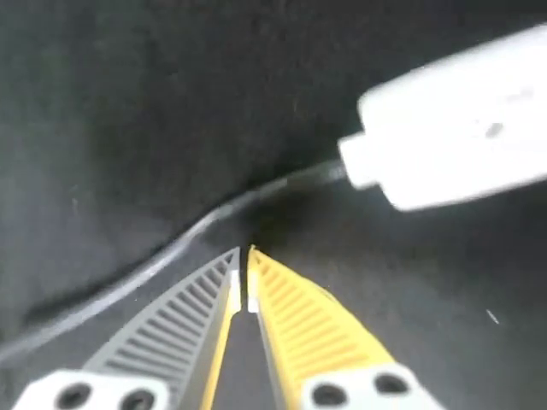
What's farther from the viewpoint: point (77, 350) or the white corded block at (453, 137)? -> It would be point (77, 350).
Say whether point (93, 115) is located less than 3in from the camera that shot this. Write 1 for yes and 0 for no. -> 0
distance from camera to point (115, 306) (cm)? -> That's 14.7cm.
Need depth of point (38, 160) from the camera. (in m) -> 0.125m.
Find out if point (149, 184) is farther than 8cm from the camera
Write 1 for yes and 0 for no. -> 1
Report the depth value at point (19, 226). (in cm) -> It's roughly 13.6cm from the lens.
